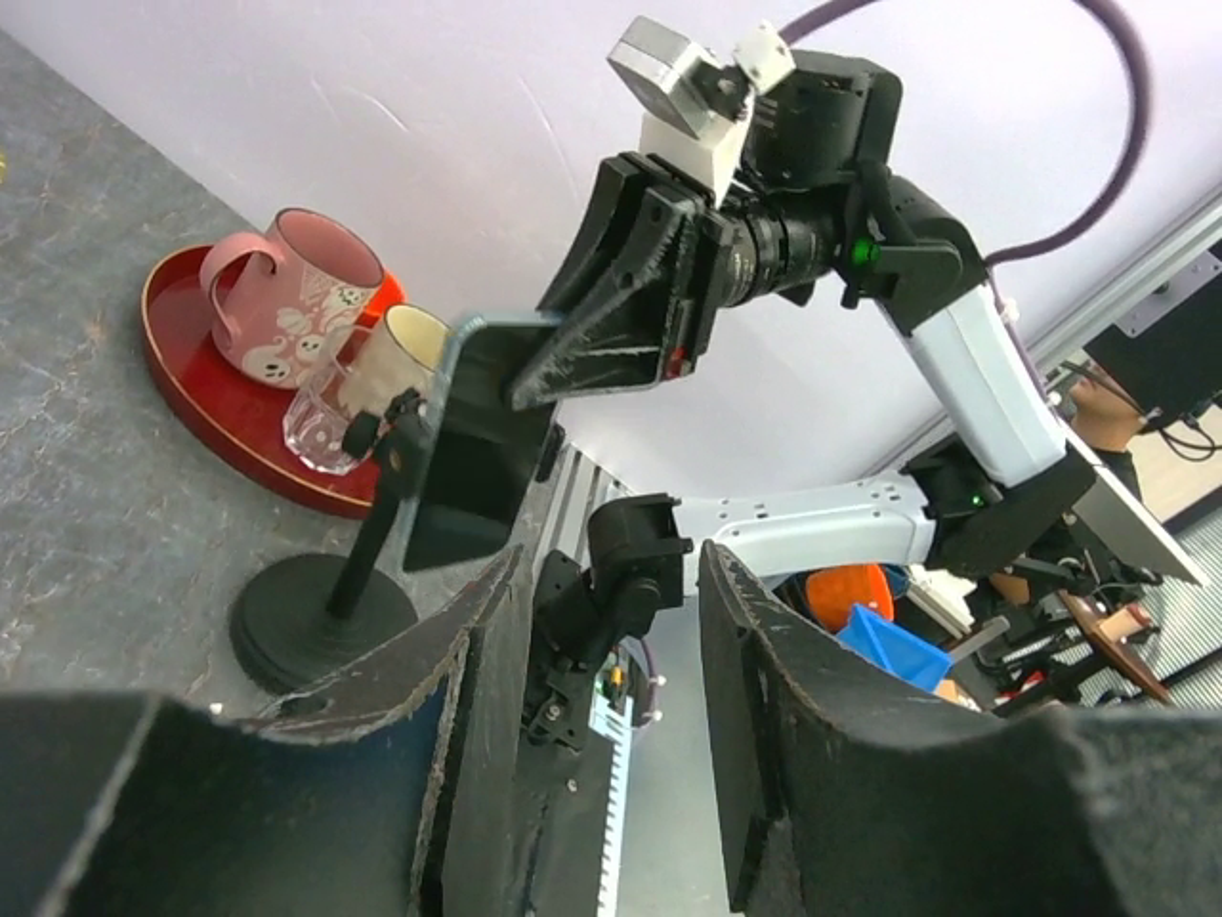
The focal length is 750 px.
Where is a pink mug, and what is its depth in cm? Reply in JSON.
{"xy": [312, 276], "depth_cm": 53.2}
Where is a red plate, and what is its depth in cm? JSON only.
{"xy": [235, 415], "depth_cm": 54.9}
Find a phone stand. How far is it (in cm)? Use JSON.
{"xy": [312, 612], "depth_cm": 46.2}
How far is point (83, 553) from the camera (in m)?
0.405
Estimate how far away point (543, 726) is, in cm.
53.6
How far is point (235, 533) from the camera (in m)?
0.483
